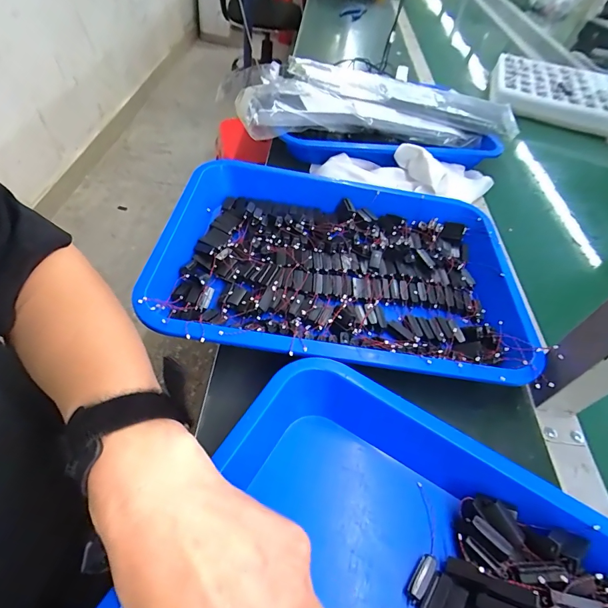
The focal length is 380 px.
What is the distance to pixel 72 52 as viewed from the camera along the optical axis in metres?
1.334

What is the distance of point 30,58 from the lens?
1167 millimetres

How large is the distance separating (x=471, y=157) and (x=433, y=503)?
0.513 m

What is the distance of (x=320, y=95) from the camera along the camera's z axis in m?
0.542

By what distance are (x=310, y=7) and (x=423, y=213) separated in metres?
1.196

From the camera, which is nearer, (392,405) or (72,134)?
(392,405)

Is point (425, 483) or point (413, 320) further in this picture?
point (413, 320)

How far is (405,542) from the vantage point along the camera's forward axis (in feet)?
0.880

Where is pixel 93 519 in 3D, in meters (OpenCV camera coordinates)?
(-0.099, 0.101, 0.176)

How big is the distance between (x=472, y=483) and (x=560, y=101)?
86.7 cm

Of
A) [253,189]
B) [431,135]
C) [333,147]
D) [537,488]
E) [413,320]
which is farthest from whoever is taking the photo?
[431,135]

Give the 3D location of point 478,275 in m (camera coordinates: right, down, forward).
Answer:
(0.200, -0.032, 0.430)

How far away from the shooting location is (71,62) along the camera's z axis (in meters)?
1.330

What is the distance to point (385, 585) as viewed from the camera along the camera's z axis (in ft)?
0.820

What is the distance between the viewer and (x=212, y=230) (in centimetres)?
43.2

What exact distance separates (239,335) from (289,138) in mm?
348

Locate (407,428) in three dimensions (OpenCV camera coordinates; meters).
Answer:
(0.079, 0.095, 0.288)

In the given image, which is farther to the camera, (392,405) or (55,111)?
(55,111)

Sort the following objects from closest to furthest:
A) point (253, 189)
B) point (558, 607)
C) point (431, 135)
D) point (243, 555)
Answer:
1. point (243, 555)
2. point (558, 607)
3. point (253, 189)
4. point (431, 135)

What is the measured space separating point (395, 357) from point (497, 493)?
12.0 cm

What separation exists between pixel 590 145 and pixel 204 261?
34.18 inches

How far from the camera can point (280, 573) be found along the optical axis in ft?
0.556

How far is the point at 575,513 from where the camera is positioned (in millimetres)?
253
